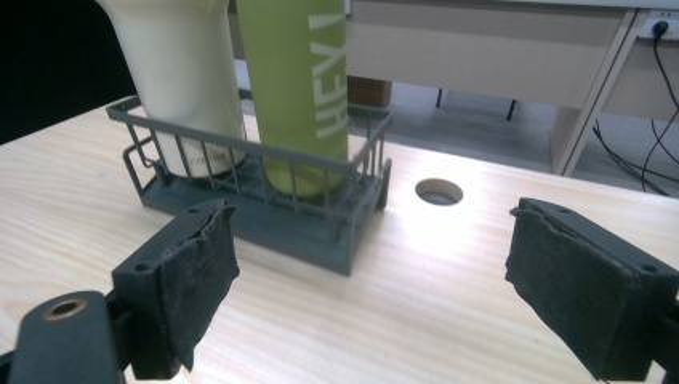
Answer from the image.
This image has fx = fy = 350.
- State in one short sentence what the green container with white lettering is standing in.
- The green container is standing in a dark grey rack.
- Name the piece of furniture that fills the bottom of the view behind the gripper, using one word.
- Table
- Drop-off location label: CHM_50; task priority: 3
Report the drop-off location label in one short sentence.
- The drop-off location label is CHM_50.
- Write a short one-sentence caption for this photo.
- A robot gripper faces a rack of drink containers on a light wooden table.
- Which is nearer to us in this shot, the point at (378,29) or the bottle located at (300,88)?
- That would be the bottle located at (300,88).
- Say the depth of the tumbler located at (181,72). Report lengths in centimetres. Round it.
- About 26 cm.
